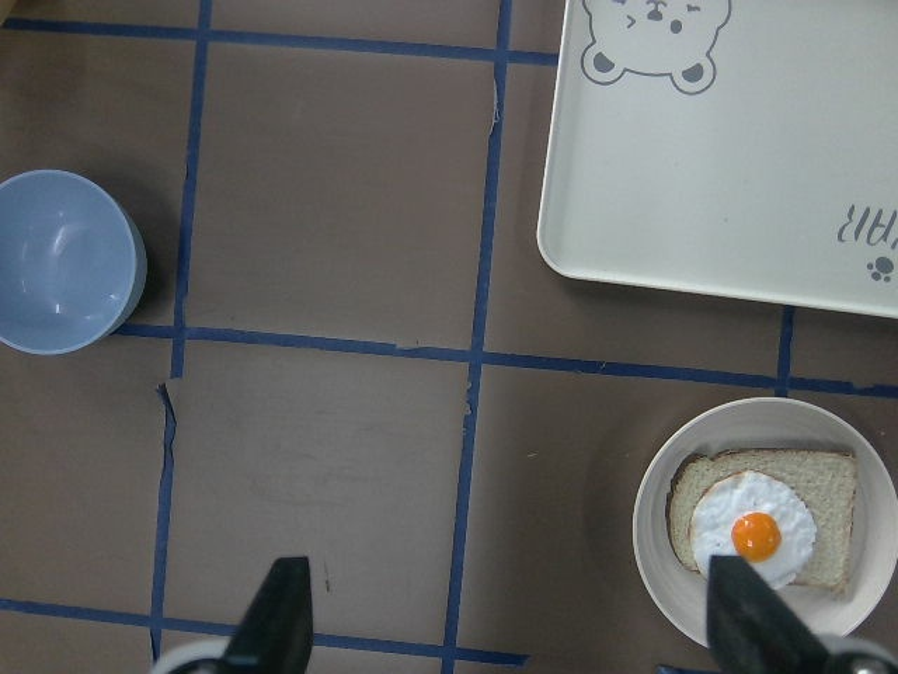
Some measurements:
To back off from the fried egg located at (749, 516), should the gripper head left or right in the camera's view?
Left.
Assuming x increases rightward, does the fried egg located at (749, 516) have a larger x-coordinate than the image's centre pixel?
Yes.
